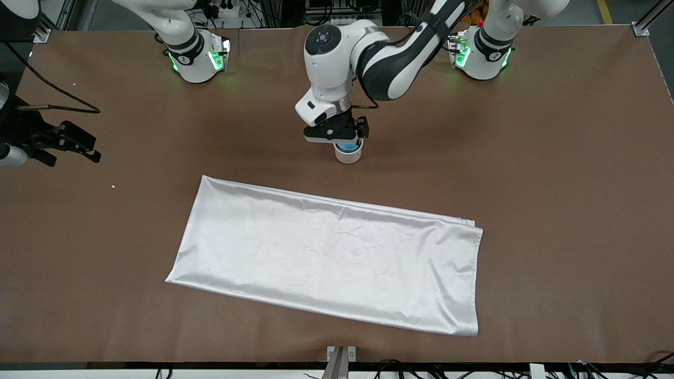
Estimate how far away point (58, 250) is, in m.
1.07
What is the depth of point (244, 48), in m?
1.32
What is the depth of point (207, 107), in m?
1.24
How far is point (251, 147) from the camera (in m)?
1.18
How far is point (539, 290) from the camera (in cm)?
100.2
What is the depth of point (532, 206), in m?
1.09
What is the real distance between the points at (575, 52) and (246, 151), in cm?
126.1
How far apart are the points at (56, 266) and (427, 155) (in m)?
1.21
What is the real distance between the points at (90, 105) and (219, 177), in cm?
59.3
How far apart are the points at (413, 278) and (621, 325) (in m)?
0.58
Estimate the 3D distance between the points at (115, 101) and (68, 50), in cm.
33.4
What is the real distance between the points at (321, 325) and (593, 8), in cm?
278.1
